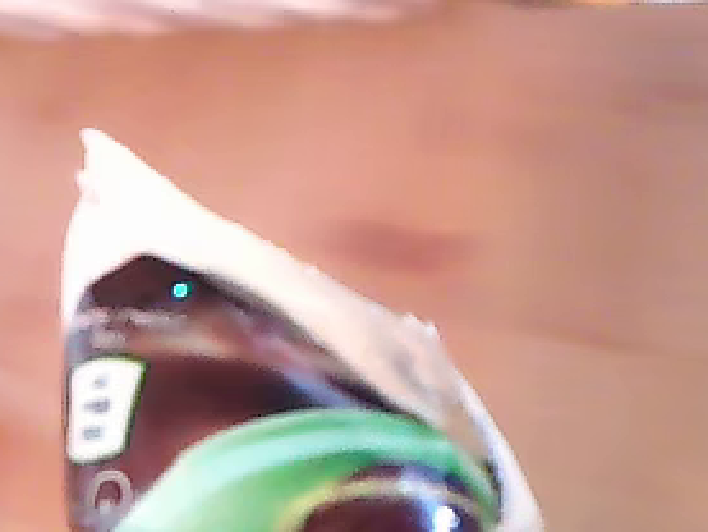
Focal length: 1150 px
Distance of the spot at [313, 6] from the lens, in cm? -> 57.5
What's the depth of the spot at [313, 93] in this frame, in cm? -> 53.3
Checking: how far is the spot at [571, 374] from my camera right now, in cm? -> 41.4
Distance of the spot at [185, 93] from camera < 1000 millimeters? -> yes
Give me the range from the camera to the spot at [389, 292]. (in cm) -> 45.2
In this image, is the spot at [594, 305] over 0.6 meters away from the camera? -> no
